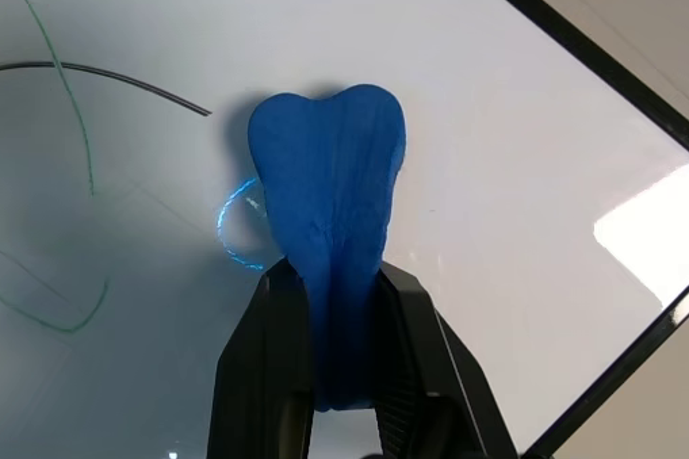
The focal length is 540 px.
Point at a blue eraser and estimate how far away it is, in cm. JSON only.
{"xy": [326, 155], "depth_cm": 12.5}
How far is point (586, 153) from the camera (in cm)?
16.6
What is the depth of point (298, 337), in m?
0.095
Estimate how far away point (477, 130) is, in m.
0.164
